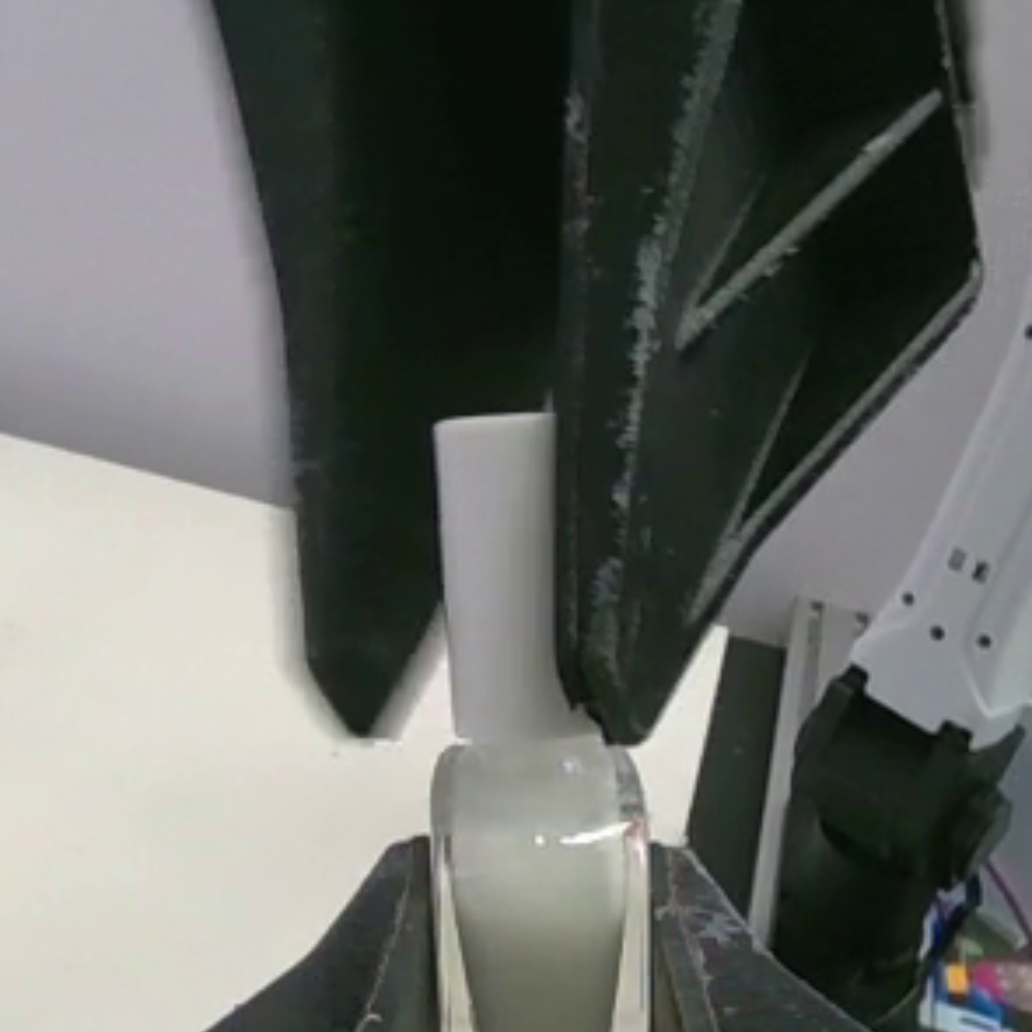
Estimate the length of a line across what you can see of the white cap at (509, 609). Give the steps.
Actual span ≈ 3.0 cm
Edge pixels: (490, 419), (522, 739)
Apparent span = sqrt((522 - 490)^2 + (739 - 419)^2) = 322 px
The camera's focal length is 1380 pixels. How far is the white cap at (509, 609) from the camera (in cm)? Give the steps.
Distance = focal length * actual span / apparent span = 1380 * 3.0 / 322 = 12.9 cm
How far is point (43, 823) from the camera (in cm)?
61.8
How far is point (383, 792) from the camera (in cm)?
67.8
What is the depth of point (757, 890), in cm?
66.9
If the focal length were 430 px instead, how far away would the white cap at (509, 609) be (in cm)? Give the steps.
Distance = focal length * actual span / apparent span = 430 * 3.0 / 322 = 4.0 cm
